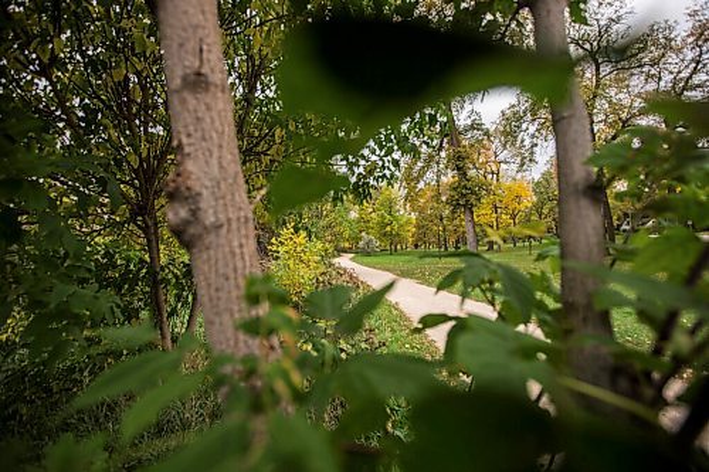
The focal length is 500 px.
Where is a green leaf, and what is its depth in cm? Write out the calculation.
Pixel: (400, 68)
Opposite edges: (278, 74), (570, 68)
Apparent size = √((570 − 278)² + (74 − 68)²) = 292 px
Actual size ≈ 8.0 cm
Depth = focal length × actual size ÷ apparent size = 500 × 8.0 ÷ 292 = 13.7 cm
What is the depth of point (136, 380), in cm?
14.7
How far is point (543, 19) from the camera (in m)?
0.158
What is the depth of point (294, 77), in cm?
13.8
